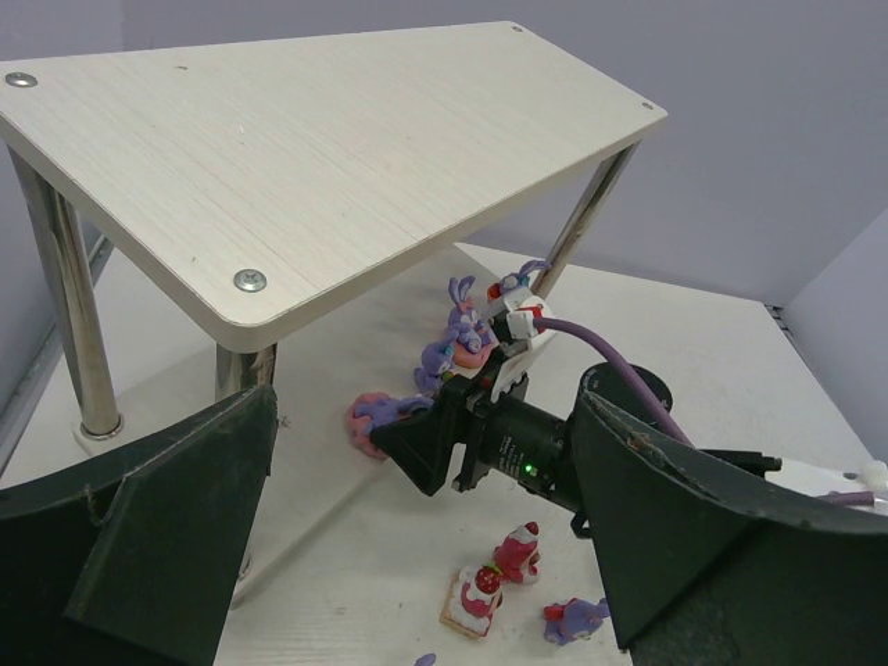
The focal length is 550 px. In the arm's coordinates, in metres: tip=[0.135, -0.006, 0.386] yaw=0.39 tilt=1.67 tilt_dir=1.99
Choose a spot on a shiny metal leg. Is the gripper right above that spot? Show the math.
Shiny metal leg: at (239, 371)
Spot straight below the gripper: (393, 465)
Gap right in the image ≈ -0.061 m
Gap up in the image ≈ 0.056 m
Image right, in the arm's axes = (cos(yaw), sin(yaw)) = (cos(0.39), sin(0.39)) = (0.925, 0.380)
Image up, in the arm's axes = (-sin(yaw), cos(yaw)) = (-0.380, 0.925)
Move = gap right × image right + gap up × image up = -0.061 × (0.925, 0.380) + 0.056 × (-0.380, 0.925) = (-0.078, 0.029) m
Target = tip + move = (0.135, -0.006) + (-0.078, 0.029) = (0.057, 0.023) m
Distance to move = √((-0.078)² + 0.029²) = 0.083 m
Lined up (within 0.02 m)? 0.083 ≥ 0.02, so no
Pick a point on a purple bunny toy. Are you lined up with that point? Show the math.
Purple bunny toy: at (575, 620)
Spot straight below the gripper: (393, 465)
Gap right in the image ≈ 0.229 m
Gap up in the image ≈ 0.068 m (measured in the arm's xy plane; from this camera angle, the point appears below the landing spot)
Image right, in the arm's axes = (cos(yaw), sin(yaw)) = (cos(0.39), sin(0.39)) = (0.925, 0.380)
Image up, in the arm's axes = (-sin(yaw), cos(yaw)) = (-0.380, 0.925)
Move = gap right × image right + gap up × image up = 0.229 × (0.925, 0.380) + 0.068 × (-0.380, 0.925) = (0.186, 0.150) m
Target = tip + move = (0.135, -0.006) + (0.186, 0.150) = (0.321, 0.144) m
Distance to move = √(0.186² + 0.150²) = 0.239 m
Lined up (within 0.02 m)? 0.239 ≥ 0.02, so no
